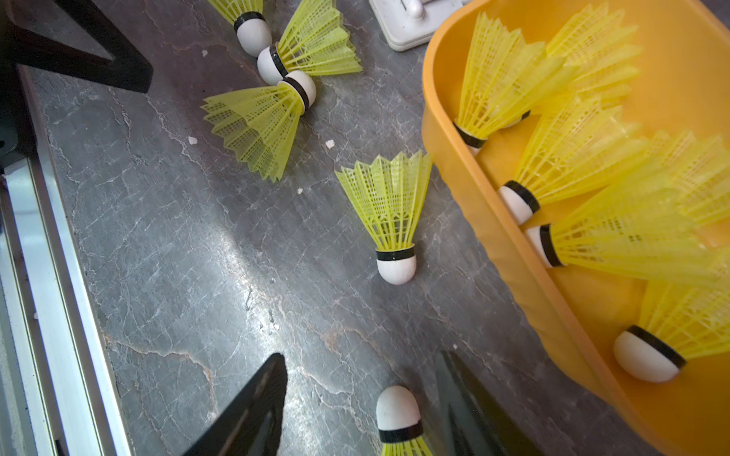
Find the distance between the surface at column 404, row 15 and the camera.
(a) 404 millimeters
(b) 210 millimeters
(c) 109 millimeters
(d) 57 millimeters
b
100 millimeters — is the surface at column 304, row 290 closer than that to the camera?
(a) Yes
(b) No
b
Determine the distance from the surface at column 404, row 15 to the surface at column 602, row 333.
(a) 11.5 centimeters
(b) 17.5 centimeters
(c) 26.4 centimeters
c
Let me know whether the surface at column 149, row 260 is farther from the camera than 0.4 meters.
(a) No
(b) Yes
a
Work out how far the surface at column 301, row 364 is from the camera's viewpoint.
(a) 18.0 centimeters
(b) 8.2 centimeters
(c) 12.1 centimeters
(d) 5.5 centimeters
a
